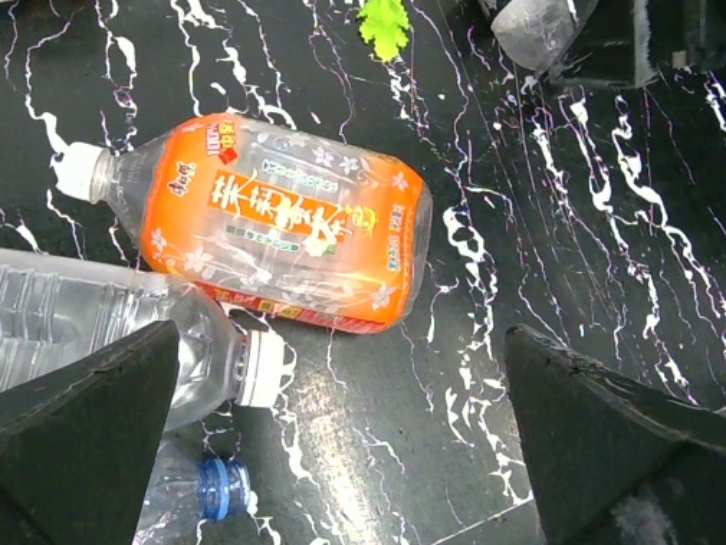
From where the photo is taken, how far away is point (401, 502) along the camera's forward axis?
1.137 ft

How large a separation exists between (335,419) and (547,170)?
0.249 m

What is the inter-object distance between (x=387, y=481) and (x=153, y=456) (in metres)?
0.243

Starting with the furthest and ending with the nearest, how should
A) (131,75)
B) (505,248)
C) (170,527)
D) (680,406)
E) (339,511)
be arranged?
(505,248), (131,75), (339,511), (170,527), (680,406)

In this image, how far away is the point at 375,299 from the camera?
0.296 metres

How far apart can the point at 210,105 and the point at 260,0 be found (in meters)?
0.096

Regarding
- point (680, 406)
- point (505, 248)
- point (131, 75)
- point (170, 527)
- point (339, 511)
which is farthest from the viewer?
point (505, 248)

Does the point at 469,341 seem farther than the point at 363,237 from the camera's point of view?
Yes

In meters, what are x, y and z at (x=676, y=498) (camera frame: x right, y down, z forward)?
(0.040, 0.029, 0.072)

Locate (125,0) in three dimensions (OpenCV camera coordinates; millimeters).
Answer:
(-164, -187, 374)

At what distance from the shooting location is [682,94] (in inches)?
19.50

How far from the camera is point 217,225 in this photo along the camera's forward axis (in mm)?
278

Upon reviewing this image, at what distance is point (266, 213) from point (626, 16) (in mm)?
237

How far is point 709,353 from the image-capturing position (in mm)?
437

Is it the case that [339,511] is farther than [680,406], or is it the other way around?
[339,511]

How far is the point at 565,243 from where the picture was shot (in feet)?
1.392

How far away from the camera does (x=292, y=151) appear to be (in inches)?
11.84

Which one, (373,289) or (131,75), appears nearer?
(373,289)

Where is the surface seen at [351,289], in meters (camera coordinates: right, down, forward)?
(-0.006, 0.009, 0.292)

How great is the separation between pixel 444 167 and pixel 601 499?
1.112 ft

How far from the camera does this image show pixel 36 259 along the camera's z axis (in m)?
0.257

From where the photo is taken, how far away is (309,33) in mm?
407

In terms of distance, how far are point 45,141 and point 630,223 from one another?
1.391ft
